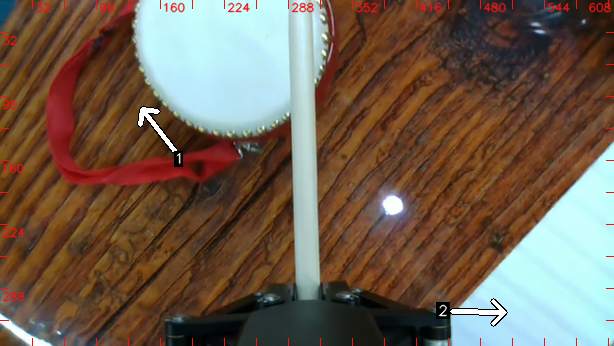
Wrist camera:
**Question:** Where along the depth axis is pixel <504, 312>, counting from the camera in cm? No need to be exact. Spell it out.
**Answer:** fifty-two centimetres

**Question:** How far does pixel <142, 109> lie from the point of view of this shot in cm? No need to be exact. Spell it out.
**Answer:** forty-nine centimetres

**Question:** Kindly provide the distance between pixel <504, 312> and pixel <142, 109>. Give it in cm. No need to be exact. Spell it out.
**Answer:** forty-eight centimetres

